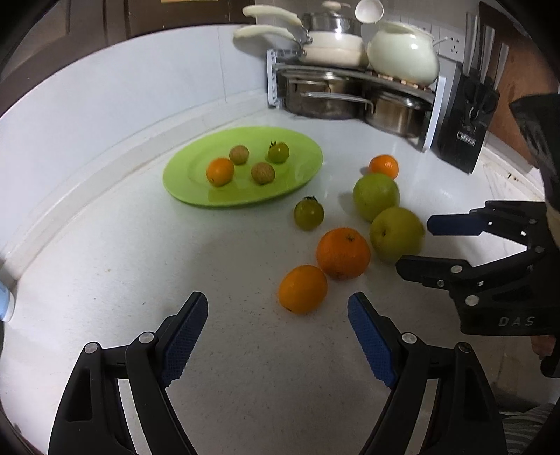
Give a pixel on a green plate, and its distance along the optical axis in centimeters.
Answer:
[196,195], 22.3 centimeters

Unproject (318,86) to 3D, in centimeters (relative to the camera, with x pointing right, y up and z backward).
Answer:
(8.7, 32.0, -36.9)

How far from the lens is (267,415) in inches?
4.01

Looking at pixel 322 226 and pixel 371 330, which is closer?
pixel 371 330

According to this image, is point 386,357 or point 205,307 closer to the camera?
point 386,357

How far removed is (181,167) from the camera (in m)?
0.275

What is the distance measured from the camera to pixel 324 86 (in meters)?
0.365

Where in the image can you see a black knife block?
(465, 118)

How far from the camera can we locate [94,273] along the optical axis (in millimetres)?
174

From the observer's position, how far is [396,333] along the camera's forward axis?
0.236ft

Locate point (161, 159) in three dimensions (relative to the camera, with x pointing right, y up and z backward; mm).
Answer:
(-215, 145, -337)

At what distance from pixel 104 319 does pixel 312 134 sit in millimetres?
421

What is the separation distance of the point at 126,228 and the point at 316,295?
0.233 meters

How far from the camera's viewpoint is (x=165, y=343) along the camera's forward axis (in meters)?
0.066

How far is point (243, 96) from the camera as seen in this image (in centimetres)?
44.1

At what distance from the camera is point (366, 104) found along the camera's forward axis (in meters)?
0.395

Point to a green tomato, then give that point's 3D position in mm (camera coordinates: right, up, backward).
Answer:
[279,152], at (2, 112, -267)

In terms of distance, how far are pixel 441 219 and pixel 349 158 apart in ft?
0.635

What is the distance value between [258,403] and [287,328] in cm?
5.8
